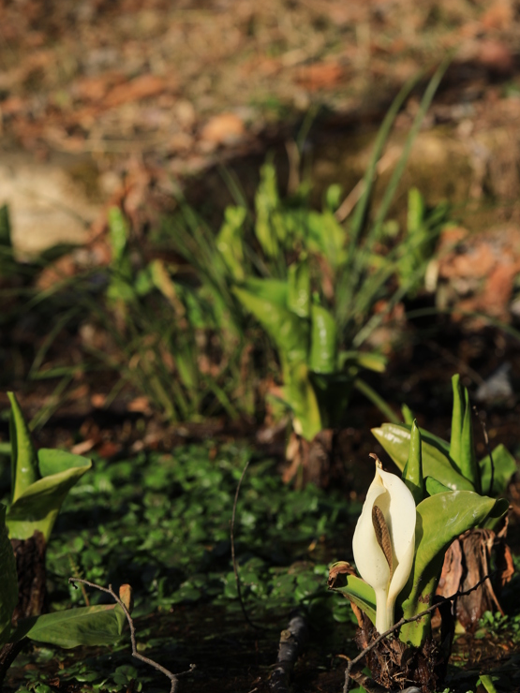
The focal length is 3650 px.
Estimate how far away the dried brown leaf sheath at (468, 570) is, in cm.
281.0
